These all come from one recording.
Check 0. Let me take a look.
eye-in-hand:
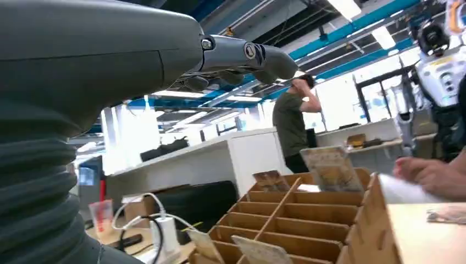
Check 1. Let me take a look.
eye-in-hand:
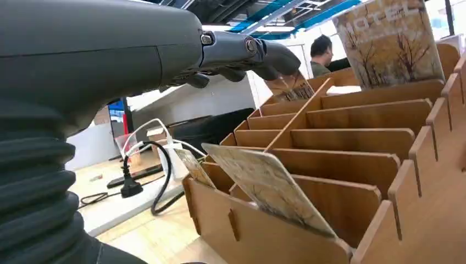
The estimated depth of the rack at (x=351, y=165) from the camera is 0.14 m.
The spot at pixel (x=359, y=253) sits 0.09 m from the camera.
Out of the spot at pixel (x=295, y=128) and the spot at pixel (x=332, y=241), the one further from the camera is the spot at pixel (x=295, y=128).
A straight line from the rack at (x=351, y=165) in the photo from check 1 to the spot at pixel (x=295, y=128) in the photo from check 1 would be 0.08 m long.
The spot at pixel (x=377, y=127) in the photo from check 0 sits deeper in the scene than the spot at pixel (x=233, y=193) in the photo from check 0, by 1.53 m.
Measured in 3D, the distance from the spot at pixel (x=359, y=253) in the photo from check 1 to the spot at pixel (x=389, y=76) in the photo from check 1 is 0.13 m.
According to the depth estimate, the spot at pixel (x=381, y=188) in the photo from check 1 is 0.12 m from the camera.
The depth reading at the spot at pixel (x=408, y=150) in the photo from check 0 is 1.70 m.
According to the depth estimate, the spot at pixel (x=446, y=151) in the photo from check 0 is 1.57 m from the camera.
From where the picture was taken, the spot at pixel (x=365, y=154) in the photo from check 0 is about 2.36 m away.
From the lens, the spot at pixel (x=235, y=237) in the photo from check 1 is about 0.18 m away.
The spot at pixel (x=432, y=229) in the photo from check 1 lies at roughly 0.12 m from the camera.
